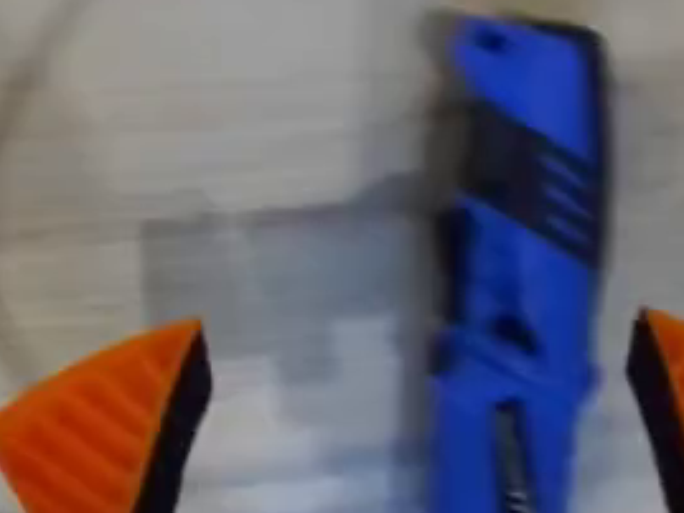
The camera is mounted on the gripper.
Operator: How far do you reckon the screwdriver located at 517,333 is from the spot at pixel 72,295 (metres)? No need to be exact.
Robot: 0.14 metres
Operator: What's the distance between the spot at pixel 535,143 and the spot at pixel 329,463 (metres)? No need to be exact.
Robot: 0.13 metres
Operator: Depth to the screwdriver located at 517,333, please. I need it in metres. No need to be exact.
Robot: 0.27 metres
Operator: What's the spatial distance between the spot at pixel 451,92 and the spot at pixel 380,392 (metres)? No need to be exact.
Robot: 0.10 metres
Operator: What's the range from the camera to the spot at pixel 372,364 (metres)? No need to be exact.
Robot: 0.31 metres
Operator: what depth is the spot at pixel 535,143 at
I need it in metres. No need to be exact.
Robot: 0.26 metres
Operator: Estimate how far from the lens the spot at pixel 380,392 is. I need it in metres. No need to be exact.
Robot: 0.31 metres
